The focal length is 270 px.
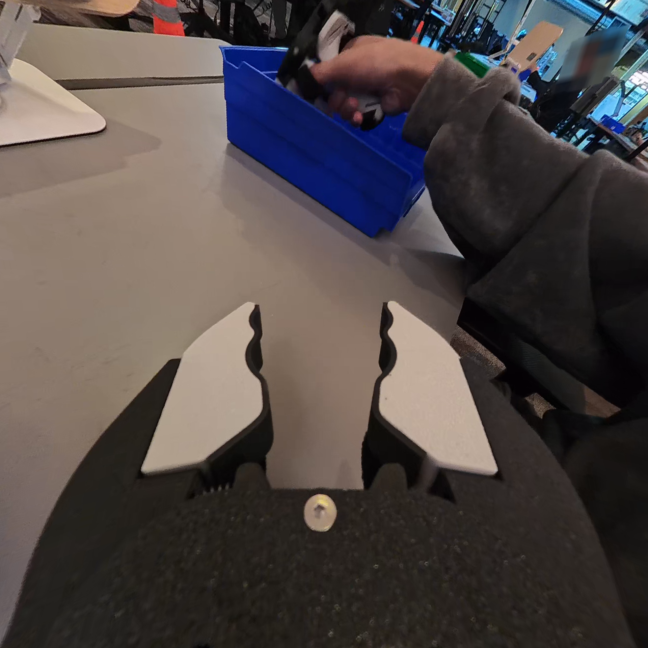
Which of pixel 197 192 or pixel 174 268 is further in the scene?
pixel 197 192

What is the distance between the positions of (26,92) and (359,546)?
53.4 centimetres

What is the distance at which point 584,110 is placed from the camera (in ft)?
8.601

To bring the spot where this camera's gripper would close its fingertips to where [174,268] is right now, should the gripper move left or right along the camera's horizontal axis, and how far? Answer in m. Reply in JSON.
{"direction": "left", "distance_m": 0.139}

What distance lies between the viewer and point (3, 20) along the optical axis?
26.1cm

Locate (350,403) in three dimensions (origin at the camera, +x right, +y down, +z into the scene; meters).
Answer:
(0.023, 0.070, 0.241)

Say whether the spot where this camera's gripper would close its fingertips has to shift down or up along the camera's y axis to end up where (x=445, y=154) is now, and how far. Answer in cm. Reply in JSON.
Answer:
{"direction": "up", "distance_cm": 17.6}

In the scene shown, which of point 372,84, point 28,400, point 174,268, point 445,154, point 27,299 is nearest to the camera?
point 28,400

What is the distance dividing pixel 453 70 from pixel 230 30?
12.450 ft

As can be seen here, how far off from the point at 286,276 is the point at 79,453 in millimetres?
215

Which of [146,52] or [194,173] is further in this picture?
[146,52]

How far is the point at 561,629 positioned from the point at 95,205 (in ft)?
1.234

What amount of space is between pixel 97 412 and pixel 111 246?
0.497 feet

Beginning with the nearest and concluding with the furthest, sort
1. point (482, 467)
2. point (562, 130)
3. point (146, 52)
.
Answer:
point (482, 467) < point (146, 52) < point (562, 130)

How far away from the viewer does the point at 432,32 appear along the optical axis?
4.594 m

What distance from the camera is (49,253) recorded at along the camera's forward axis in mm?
222

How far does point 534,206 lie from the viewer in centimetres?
29.6

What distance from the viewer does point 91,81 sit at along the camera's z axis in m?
0.375

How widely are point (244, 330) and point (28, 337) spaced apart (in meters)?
0.190

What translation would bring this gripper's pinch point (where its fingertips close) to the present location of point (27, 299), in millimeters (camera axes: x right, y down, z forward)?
(-215, -8, 55)

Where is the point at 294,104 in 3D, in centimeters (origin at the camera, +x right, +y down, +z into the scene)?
(-3.5, -26.0, 32.1)

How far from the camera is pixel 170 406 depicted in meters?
0.074

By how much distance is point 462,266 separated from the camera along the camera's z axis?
1.450 ft

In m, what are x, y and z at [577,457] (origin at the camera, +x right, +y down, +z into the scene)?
(0.245, 0.129, 0.262)

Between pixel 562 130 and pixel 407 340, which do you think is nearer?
pixel 407 340

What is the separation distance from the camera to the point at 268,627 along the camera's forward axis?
1.48 inches

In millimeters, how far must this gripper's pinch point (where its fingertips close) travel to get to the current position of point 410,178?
250
